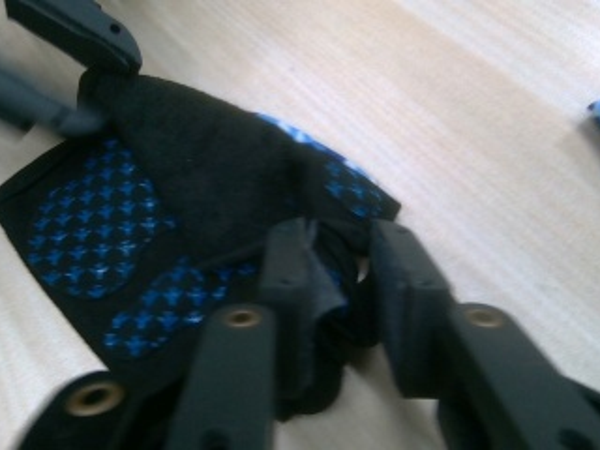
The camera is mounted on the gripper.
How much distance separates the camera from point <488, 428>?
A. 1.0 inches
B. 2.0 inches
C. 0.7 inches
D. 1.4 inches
B.
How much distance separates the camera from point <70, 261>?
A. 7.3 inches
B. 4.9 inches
B.
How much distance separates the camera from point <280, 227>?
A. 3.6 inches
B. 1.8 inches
A.
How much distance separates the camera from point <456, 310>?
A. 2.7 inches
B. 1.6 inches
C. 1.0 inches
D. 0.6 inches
A.
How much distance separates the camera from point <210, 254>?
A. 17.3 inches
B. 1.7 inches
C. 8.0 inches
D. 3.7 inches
D.
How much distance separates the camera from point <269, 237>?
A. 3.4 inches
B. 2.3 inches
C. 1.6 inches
A.
